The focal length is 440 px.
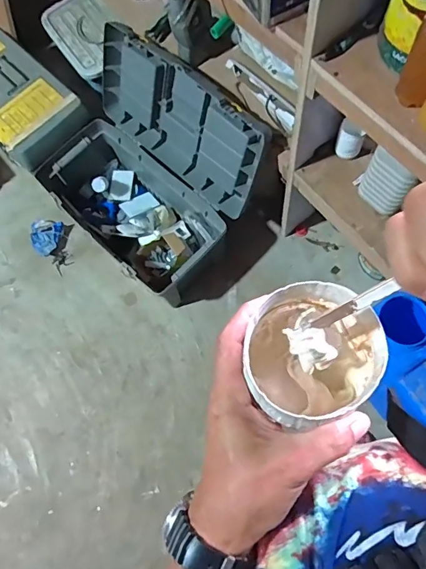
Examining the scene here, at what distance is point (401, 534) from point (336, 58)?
2.427 ft

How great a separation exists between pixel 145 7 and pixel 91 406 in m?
1.246

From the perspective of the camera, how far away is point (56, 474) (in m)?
1.338

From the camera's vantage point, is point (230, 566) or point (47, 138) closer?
point (230, 566)

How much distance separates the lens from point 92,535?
1.263 meters

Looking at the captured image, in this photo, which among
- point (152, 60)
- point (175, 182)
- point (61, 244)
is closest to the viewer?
point (152, 60)

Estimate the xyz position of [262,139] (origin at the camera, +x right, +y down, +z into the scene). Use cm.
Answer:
(12.0, -35.0, 107.0)

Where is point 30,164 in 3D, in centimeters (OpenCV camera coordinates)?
(-57.2, -37.5, 138.9)

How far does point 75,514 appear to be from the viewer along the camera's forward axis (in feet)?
4.242

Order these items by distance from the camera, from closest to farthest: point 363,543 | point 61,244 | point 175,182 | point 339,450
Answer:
point 363,543
point 339,450
point 175,182
point 61,244

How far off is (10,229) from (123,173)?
450 millimetres

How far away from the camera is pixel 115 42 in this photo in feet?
4.110

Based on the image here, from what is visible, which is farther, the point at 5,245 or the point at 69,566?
the point at 5,245

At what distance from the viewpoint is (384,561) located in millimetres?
244

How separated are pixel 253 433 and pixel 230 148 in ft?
3.231

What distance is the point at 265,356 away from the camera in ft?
1.143

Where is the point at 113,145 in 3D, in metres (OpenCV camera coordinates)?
(-0.335, -0.468, 1.493)

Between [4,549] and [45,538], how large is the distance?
0.121 metres

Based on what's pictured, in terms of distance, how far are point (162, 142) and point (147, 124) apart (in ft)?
0.225

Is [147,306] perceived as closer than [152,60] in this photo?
No

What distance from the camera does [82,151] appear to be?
1.444 m

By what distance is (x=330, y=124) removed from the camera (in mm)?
1045

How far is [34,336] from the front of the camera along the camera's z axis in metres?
1.475
